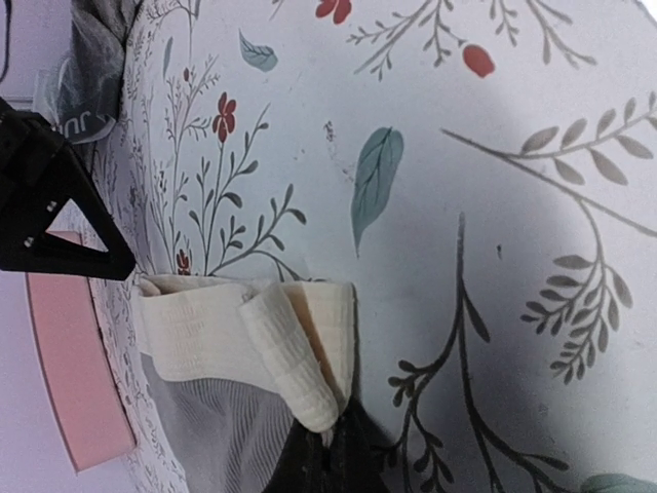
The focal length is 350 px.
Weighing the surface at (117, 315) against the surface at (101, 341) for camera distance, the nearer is the surface at (117, 315).
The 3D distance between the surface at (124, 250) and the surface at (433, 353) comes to 166 millimetres.
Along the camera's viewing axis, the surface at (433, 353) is 76 millimetres out.
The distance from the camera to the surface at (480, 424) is 68 millimetres.
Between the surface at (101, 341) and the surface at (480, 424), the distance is 411 millimetres.
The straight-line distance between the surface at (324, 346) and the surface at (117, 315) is 263 millimetres.
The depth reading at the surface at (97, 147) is 291 millimetres.
